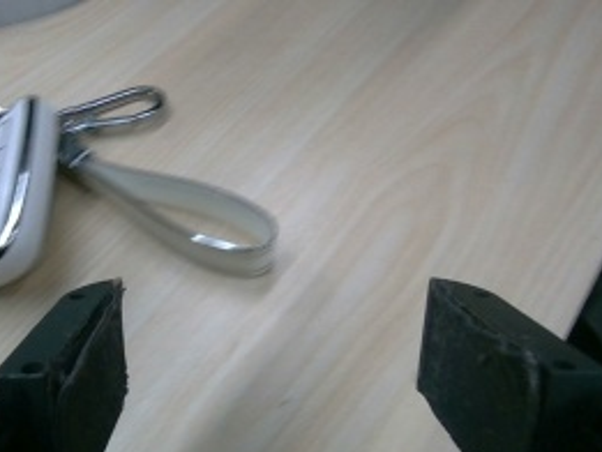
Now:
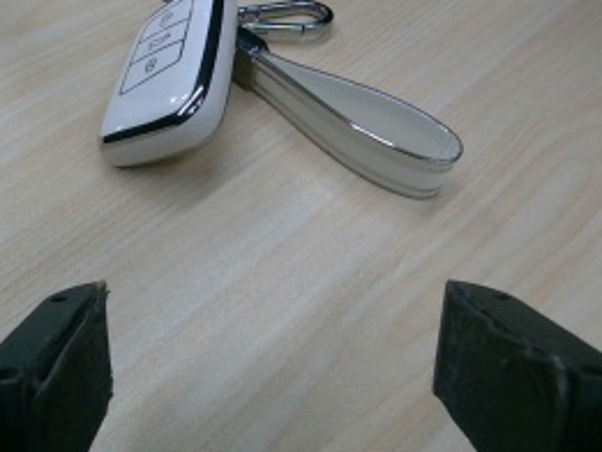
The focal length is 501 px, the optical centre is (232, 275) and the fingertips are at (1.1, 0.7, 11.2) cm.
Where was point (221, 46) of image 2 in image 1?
[33, 173]
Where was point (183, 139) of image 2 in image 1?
[9, 270]
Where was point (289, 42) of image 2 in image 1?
[126, 132]
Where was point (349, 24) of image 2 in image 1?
[185, 102]
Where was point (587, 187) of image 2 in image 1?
[415, 235]
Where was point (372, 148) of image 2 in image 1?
[196, 243]
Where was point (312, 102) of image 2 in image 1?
[135, 208]
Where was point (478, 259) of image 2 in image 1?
[312, 330]
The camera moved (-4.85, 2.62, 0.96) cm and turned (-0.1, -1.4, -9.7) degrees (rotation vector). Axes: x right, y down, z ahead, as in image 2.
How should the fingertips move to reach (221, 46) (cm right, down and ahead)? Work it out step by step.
In image 1: (33, 173)
Lens distortion: small
With the camera's turn undone = (33, 173) rotated by (0.1, 1.4, 9.7) degrees = (67, 142)
Disparity in x = 67 − 221 = -154 px
Pixels from centre = 67 − 232 = -165 px
Depth = (focal length × move right − pixels from centre × move ahead) ÷ disparity = (501 × (-4.85) − (-165) × 0.96) ÷ (-154) = (-2429.85 − (-158.4)) ÷ (-154) = -2271.45 ÷ (-154) = 14.7 cm
Right of the camera = (x − centre x) × depth ÷ focal length = (221 − 232) × 14.7 ÷ 501 = -0.3 cm
Down from the camera = (y − centre y) × depth ÷ focal length = (46 − 275) × 14.7 ÷ 501 = -6.7 cm
Offset = (right, down, depth) − fingertips = (-0.3, -6.7, 14.7) − (1.1, 0.7, 11.2) = (-1.4, -7.4, 3.5) cm
Would the fingertips close on that exact spot? no
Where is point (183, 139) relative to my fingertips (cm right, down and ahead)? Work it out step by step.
In image 1: (9, 270)
Lens distortion: small
With the camera's turn undone = (9, 270) rotated by (0.1, 1.4, 9.7) degrees = (27, 233)
Disparity in x = 27 − 183 = -156 px
Pixels from centre = 27 − 232 = -205 px
Depth = (focal length × move right − pixels from centre × move ahead) ÷ disparity = (501 × (-4.85) − (-205) × 0.96) ÷ (-156) = (-2429.85 − (-196.8)) ÷ (-156) = -2233.05 ÷ (-156) = 14.3 cm
Right of the camera = (x − centre x) × depth ÷ focal length = (183 − 232) × 14.3 ÷ 501 = -1.4 cm
Down from the camera = (y − centre y) × depth ÷ focal length = (139 − 275) × 14.3 ÷ 501 = -3.9 cm
Offset = (right, down, depth) − fingertips = (-1.4, -3.9, 14.3) − (1.1, 0.7, 11.2) = (-2.5, -4.6, 3.1) cm
Would the fingertips close on that exact spot? no
